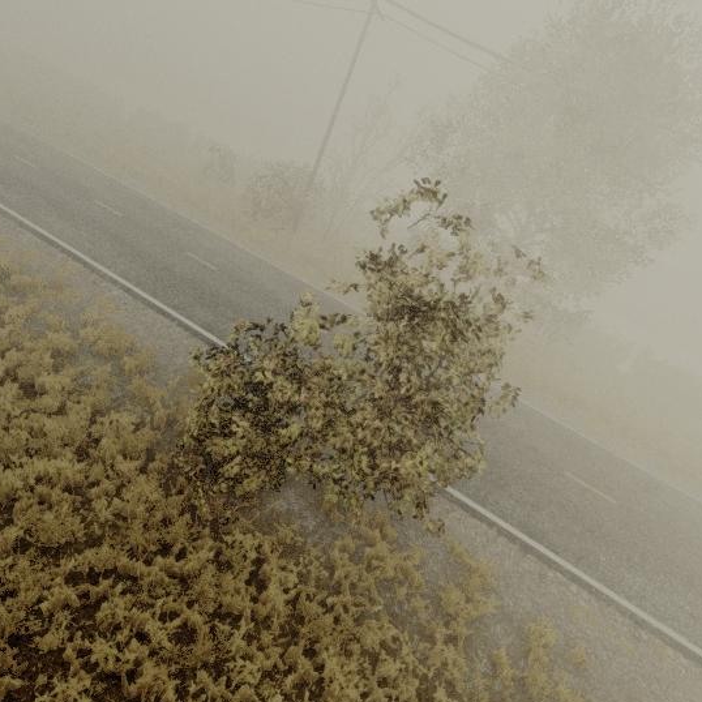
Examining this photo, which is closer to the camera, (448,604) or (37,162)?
(448,604)

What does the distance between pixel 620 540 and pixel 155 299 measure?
14.3m

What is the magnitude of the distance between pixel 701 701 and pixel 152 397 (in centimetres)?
1208

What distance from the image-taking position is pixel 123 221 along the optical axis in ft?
52.4

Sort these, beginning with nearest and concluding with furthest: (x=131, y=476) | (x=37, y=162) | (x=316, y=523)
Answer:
(x=131, y=476)
(x=316, y=523)
(x=37, y=162)

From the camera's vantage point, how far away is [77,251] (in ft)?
42.5

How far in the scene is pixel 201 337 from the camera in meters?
11.7

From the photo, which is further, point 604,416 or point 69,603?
point 604,416

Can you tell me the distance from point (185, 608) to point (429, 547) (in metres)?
4.83

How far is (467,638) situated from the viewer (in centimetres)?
747

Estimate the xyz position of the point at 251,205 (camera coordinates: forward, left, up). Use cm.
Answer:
(2220, 548, 796)

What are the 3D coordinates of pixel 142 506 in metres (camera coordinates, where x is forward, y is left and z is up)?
(6.91, 3.47, -2.58)

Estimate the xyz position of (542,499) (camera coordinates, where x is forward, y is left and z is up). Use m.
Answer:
(11.29, -4.95, -3.83)

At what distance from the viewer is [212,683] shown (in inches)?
216

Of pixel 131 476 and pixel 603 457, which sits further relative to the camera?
pixel 603 457

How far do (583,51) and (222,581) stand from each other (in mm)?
21854

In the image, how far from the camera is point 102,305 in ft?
37.1

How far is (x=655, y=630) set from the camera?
9198 millimetres

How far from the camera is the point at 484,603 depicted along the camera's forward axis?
803cm

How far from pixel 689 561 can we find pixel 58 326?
16.9m

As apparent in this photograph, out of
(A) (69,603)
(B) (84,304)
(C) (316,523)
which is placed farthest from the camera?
(B) (84,304)

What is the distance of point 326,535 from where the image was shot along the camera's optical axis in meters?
8.05
